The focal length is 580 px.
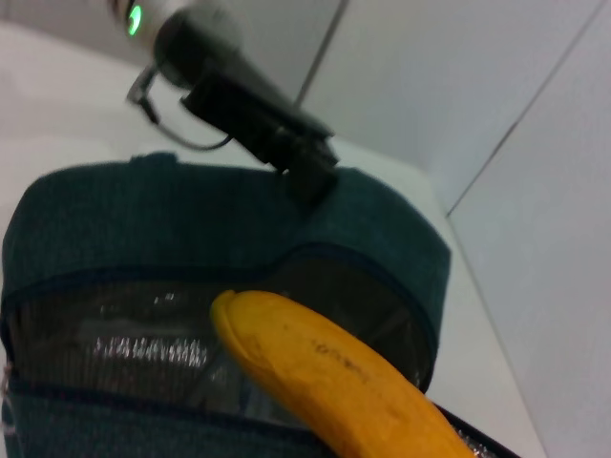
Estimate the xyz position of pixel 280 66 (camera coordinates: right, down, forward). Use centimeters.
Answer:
(-6.9, -35.9, 126.0)

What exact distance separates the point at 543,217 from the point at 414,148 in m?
0.313

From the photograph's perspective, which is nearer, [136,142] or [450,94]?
[136,142]

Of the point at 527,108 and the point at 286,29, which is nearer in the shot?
the point at 527,108

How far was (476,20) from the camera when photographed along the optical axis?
31.21 inches

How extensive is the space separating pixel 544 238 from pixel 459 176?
0.185 metres

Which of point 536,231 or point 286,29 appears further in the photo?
point 286,29

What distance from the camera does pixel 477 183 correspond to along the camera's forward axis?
0.736 meters

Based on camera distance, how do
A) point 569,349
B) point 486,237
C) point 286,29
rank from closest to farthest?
point 569,349, point 486,237, point 286,29

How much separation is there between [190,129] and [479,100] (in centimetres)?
36.9

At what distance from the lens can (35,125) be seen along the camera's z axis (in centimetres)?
56.1

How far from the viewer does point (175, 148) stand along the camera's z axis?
64.2 cm

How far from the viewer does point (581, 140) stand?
0.581 meters

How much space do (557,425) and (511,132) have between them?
0.332 metres

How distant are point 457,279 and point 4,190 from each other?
508mm

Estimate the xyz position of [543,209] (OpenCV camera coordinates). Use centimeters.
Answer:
(24.3, -2.3, 60.9)

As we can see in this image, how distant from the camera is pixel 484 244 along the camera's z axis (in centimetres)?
69.2

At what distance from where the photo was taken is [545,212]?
1.991 ft

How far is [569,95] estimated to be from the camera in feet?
1.991

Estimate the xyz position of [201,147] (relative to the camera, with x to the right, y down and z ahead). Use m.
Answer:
(-0.127, -0.097, 0.666)

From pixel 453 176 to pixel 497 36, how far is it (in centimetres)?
18.3

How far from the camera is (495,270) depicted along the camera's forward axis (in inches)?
26.17

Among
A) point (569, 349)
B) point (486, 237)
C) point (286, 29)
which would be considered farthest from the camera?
point (286, 29)
